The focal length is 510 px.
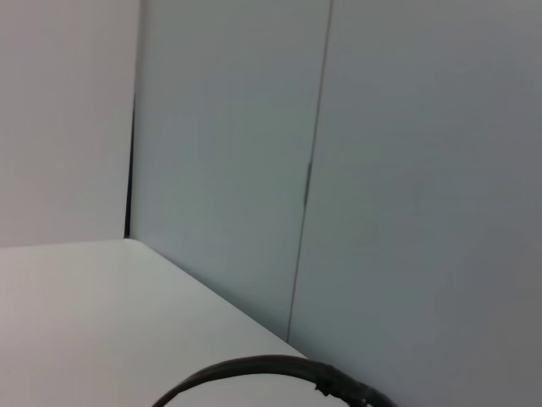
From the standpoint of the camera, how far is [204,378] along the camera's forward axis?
1.584 ft

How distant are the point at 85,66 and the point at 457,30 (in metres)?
0.551

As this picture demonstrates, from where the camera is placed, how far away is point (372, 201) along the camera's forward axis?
0.493m

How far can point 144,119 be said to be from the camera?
32.06 inches

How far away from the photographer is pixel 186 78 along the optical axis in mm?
719

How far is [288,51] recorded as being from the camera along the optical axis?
567mm

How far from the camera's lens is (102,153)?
2.655 ft

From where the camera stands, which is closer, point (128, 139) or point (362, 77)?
point (362, 77)

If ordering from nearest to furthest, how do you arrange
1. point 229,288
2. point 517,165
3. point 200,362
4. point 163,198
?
point 517,165 < point 200,362 < point 229,288 < point 163,198

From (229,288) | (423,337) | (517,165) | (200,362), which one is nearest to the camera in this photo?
(517,165)

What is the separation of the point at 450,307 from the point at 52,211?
602 mm

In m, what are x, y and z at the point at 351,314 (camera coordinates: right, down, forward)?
(0.076, 0.111, 0.521)

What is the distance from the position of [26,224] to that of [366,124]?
21.27 inches

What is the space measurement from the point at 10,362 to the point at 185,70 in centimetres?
43.0

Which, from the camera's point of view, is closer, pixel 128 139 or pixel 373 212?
pixel 373 212

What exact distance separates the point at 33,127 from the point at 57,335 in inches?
13.53

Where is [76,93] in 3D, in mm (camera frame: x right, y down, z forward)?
(-294, -163, 761)

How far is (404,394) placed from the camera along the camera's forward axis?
1.559 feet

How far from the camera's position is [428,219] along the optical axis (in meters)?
0.446

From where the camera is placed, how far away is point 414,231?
18.03 inches

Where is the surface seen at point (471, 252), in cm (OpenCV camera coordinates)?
(15.7, 3.9, 41.8)

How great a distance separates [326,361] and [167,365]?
16.8 centimetres

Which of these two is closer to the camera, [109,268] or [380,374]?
[380,374]
